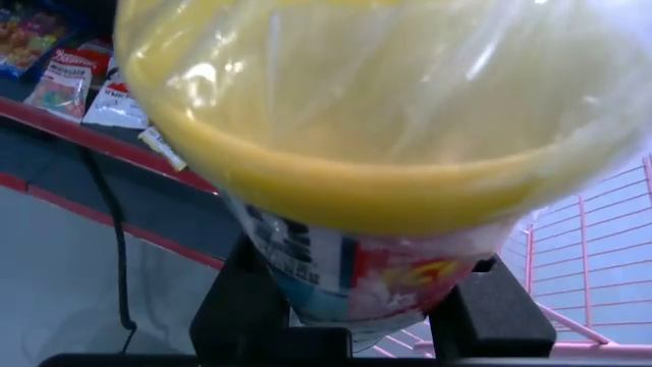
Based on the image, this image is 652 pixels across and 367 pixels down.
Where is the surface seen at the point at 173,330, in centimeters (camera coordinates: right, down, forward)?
(-44.5, 42.3, 98.1)

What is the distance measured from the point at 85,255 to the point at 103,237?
0.070 metres

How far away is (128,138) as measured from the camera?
70.6cm

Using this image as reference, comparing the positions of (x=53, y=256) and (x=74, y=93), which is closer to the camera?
(x=74, y=93)

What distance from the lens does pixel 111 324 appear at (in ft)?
3.173

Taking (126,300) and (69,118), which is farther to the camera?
(126,300)

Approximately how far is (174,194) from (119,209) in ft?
0.536

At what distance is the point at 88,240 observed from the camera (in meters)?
1.063

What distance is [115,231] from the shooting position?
1.076m

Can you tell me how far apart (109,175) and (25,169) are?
252 mm

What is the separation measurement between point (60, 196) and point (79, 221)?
9.8 centimetres

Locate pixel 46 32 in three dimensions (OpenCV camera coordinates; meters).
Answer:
(-0.661, -0.361, 0.796)

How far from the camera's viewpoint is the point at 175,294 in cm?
102.7

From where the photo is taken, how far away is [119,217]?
1028 millimetres

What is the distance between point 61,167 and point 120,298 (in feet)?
1.545

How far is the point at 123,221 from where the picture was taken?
1027 mm

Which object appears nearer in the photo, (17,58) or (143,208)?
(17,58)

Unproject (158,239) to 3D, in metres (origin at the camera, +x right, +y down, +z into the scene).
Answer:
(-0.510, 0.164, 1.022)

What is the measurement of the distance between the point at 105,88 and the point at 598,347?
945mm

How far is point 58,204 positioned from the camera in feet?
3.483

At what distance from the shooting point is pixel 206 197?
108.4 centimetres
